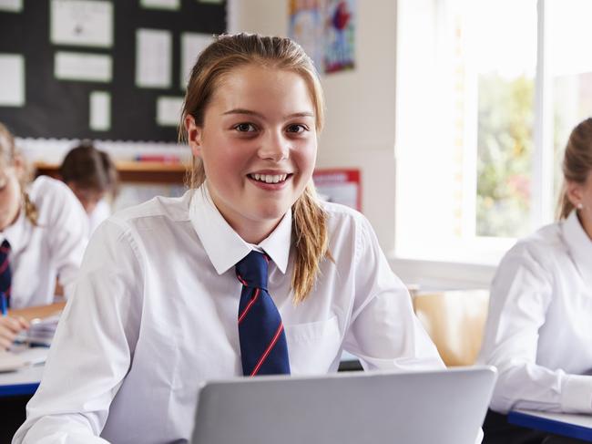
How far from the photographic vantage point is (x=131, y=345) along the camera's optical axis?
1.39m

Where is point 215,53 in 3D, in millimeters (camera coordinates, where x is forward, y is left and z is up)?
(1474, 145, 303)

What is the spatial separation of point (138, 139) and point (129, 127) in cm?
9

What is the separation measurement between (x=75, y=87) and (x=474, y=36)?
2364mm

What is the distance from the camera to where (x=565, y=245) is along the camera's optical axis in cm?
218

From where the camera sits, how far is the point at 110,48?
497 cm

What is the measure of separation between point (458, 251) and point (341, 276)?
2480mm

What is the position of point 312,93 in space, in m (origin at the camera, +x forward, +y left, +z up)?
(1.45, -0.03, 0.23)

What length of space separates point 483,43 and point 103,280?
9.75 ft

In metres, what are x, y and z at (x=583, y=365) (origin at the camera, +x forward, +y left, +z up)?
(2.12, -0.74, -0.37)

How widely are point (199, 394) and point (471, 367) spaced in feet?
1.10

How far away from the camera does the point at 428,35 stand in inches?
159

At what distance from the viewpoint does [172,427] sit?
4.58 ft

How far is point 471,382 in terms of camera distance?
96 centimetres

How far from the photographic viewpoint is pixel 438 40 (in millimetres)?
4039

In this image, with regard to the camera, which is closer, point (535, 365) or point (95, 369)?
point (95, 369)

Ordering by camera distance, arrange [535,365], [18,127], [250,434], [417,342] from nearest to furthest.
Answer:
[250,434] < [417,342] < [535,365] < [18,127]

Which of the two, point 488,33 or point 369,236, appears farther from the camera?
point 488,33

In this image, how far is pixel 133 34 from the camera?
16.5ft

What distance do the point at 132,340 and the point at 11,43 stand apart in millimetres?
3803

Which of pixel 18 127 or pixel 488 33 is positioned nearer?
pixel 488 33

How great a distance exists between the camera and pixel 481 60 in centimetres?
390

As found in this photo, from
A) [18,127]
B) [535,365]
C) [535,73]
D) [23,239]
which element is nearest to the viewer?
[535,365]
